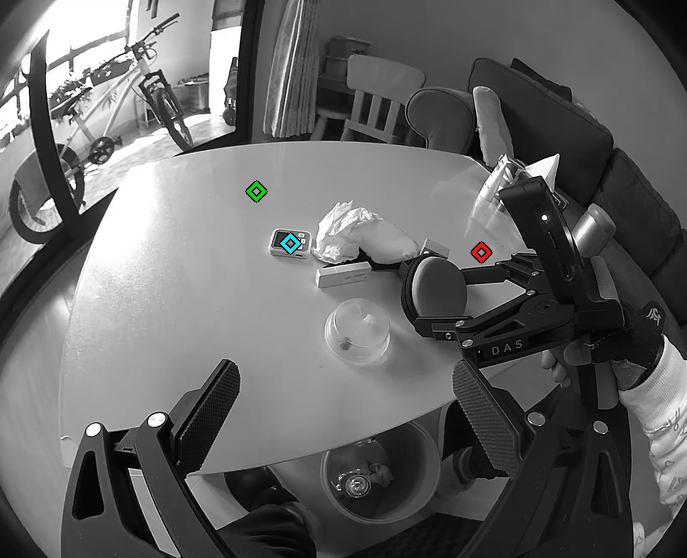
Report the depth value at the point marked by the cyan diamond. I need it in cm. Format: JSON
{"estimate_cm": 28.9}
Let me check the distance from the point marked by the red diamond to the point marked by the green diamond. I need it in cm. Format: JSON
{"estimate_cm": 35.2}
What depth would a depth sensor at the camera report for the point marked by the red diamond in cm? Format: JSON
{"estimate_cm": 36.6}
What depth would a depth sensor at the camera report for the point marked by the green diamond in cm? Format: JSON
{"estimate_cm": 35.5}
